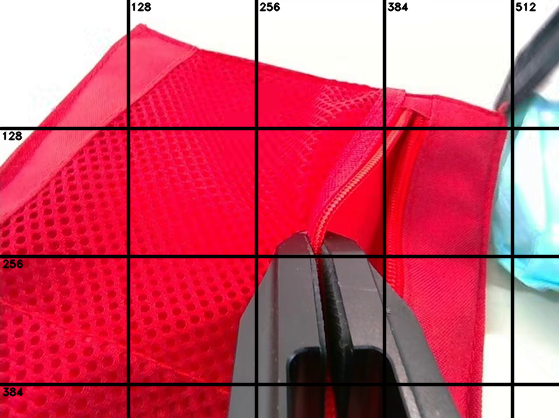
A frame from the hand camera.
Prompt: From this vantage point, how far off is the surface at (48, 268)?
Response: 10.6 cm.

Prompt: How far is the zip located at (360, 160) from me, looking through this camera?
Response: 10.8 cm.

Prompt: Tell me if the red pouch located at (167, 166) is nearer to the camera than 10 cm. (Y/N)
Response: N.

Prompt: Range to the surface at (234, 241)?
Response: 11.2 cm.

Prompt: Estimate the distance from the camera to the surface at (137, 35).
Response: 18.2 cm.

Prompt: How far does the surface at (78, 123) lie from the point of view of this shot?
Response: 14.5 cm.

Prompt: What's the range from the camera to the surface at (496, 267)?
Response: 12.2 cm.

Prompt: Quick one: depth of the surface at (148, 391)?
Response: 8.8 cm.

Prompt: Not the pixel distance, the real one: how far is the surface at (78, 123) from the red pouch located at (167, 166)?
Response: 4.7 cm.

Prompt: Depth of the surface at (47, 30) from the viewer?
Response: 18.7 cm.

